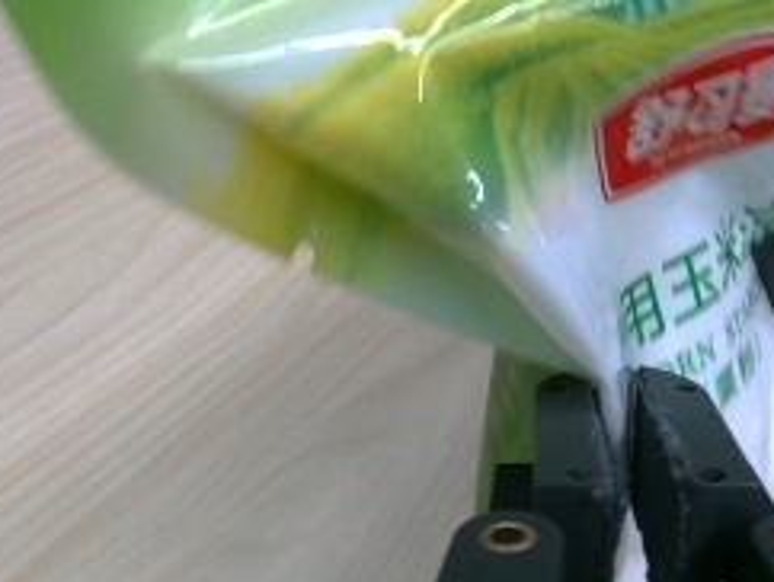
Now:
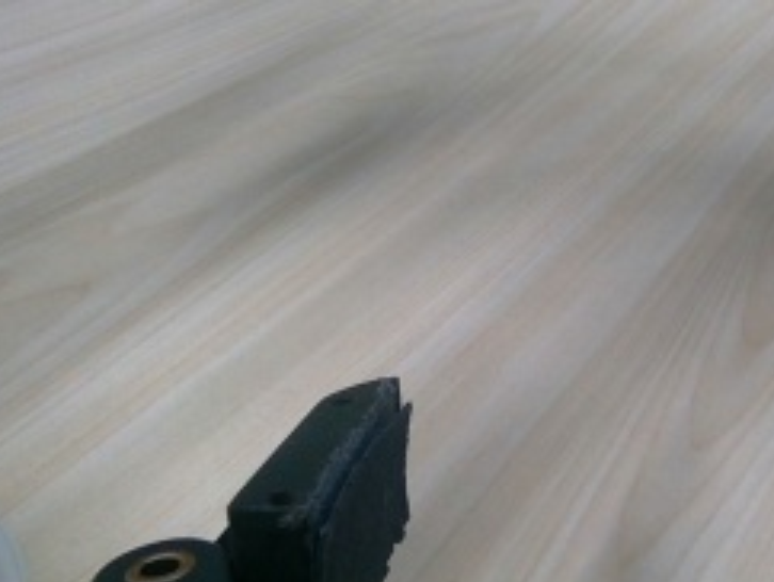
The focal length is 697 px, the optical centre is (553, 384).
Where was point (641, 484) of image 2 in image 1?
out of view
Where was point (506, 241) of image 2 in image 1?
out of view
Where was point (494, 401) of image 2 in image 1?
out of view
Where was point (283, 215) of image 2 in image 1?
out of view
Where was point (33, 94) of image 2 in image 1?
out of view
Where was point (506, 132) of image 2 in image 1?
out of view
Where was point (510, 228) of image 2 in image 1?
out of view
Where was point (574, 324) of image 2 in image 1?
out of view
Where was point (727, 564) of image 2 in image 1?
out of view
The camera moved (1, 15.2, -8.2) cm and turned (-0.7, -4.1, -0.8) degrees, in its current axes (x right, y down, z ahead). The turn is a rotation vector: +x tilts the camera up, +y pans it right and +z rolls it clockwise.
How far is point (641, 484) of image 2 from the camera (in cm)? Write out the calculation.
Match in image 1: out of view, so can't triangulate
Depth by eye ≈ 17.6 cm
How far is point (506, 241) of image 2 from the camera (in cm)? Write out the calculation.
Match in image 1: out of view, so can't triangulate
Depth by eye ≈ 22.8 cm
